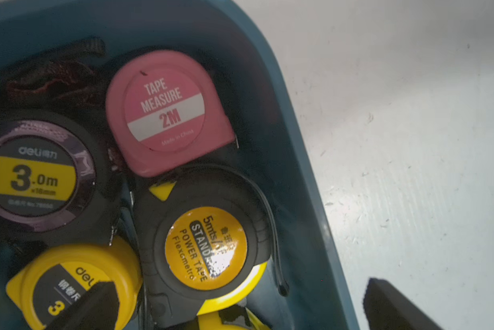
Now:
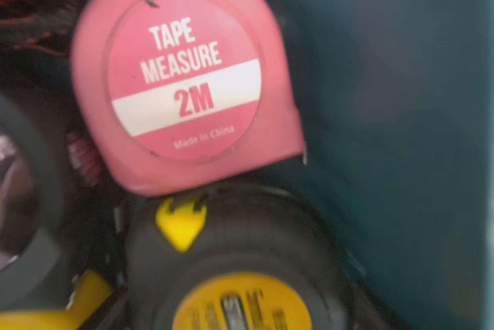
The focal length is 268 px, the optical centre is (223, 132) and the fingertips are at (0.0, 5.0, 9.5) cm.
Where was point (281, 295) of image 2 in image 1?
[223, 217]
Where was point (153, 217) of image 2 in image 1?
[149, 188]
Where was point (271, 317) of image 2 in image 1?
[220, 231]
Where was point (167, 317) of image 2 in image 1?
[161, 241]
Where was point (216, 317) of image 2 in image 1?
[189, 237]
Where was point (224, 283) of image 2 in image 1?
[190, 216]
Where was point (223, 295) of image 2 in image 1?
[191, 223]
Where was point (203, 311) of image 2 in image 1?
[181, 234]
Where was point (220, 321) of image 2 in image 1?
[191, 239]
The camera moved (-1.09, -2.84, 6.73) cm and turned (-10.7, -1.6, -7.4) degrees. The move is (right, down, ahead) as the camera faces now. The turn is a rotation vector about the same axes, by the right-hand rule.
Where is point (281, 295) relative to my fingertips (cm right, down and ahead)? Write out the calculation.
In image 1: (223, 217)
Lens distortion: small
Without the rotation = (223, 217) rotated by (10.7, 1.6, 7.4) degrees = (223, 164)
Parallax in y = 164 - 295 = -131 px
Pixels from centre = 164 - 132 = 32 px
Depth = (focal length × move down - pixels from centre × move ahead) / parallax = (268 × (-2.84) - 32 × 6.73) / (-131) = (-761.12 - 215.36) / (-131) = -976.48 / (-131) = 7.5 cm
Right of the camera ≈ 1.6 cm
Down from the camera ≈ 4.2 cm
From the fingertips = (right, down, depth) - fingertips = (1.6, 4.2, 7.5) - (0.0, 5.0, 9.5) = (1.6, -0.8, -2.0) cm
Between the fingers? maybe
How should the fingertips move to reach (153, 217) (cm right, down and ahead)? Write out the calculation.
In image 1: (149, 188)
Lens distortion: small
Without the rotation = (149, 188) rotated by (10.7, 1.6, 7.4) degrees = (155, 128)
Parallax in y = 128 - 217 = -89 px
Pixels from centre = 128 - 132 = -4 px
Depth = (focal length × move down - pixels from centre × move ahead) / parallax = (268 × (-2.84) - (-4) × 6.73) / (-89) = (-761.12 - (-26.92)) / (-89) = -734.2 / (-89) = 8.2 cm
Right of the camera ≈ -2.2 cm
Down from the camera ≈ 2.4 cm
From the fingertips = (right, down, depth) - fingertips = (-2.2, 2.4, 8.2) - (0.0, 5.0, 9.5) = (-2.2, -2.6, -1.3) cm
Between the fingers? no
